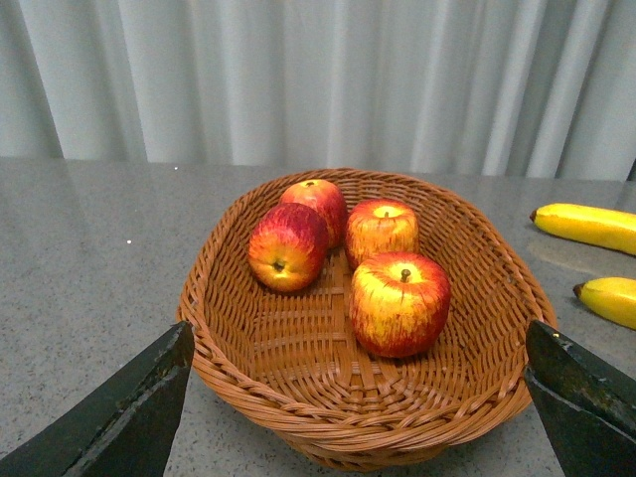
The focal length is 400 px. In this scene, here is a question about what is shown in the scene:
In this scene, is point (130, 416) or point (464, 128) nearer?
point (130, 416)

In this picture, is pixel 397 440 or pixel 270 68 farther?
pixel 270 68

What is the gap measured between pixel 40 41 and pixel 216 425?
25.37 inches

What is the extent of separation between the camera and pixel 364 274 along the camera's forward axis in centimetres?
26.8

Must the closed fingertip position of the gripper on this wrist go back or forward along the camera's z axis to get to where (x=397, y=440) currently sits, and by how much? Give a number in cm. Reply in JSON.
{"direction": "forward", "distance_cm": 6.3}

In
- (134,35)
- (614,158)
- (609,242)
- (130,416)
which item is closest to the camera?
(130,416)

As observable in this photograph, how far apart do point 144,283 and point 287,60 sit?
0.43m

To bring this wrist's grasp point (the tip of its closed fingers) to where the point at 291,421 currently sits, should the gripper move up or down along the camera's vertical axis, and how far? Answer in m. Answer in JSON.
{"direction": "down", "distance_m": 0.056}

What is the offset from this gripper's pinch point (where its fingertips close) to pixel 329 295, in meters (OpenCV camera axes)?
(0.001, 0.023, 0.245)

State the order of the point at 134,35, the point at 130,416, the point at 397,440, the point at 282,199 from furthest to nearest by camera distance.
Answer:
1. the point at 134,35
2. the point at 282,199
3. the point at 397,440
4. the point at 130,416

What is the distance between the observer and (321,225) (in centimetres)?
34.3

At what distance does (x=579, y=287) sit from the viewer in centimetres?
35.0

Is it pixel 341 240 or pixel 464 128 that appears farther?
pixel 464 128

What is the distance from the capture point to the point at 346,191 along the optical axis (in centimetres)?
45.6

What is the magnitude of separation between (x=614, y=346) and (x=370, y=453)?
0.26 meters

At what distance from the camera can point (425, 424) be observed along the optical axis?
0.563 feet

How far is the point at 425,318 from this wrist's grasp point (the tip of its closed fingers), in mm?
159

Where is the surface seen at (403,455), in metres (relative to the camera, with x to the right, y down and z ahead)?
(0.040, 0.099, 0.184)

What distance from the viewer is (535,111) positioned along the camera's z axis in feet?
2.09

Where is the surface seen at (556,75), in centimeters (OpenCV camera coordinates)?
(36.2, -25.8, 59.8)

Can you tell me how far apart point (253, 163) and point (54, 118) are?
13.16 inches

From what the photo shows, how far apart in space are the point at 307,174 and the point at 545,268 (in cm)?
27.3

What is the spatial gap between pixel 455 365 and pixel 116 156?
0.68 m

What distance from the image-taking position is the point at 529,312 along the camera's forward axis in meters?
0.25

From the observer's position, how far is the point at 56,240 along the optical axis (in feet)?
1.45

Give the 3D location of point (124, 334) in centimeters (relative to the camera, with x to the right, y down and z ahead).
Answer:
(-15.4, 7.1, 31.3)

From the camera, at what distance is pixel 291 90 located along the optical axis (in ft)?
2.14
